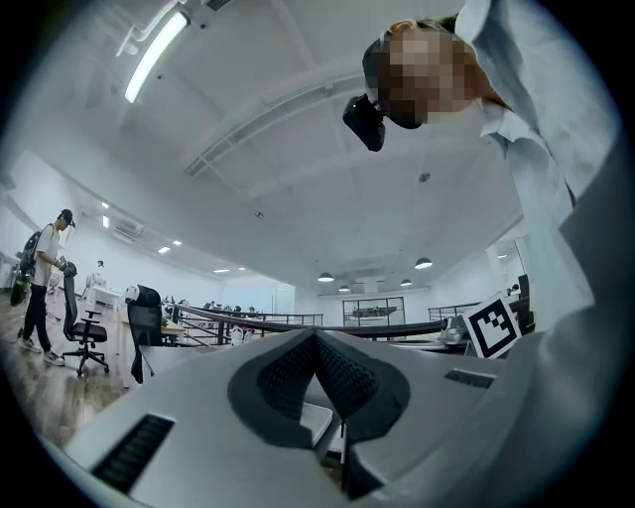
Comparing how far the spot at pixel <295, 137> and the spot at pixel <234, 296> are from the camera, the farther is the spot at pixel <234, 296>.
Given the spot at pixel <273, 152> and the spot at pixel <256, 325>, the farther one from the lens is the spot at pixel <273, 152>.
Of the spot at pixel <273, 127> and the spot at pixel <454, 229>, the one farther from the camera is the spot at pixel <454, 229>.
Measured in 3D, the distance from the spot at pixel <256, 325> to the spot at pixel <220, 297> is 6.50 meters.
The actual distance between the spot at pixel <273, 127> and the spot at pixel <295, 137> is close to 0.38 meters.
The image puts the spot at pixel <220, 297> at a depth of 6.23 meters.
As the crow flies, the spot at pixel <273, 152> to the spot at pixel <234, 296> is 6.03 meters.
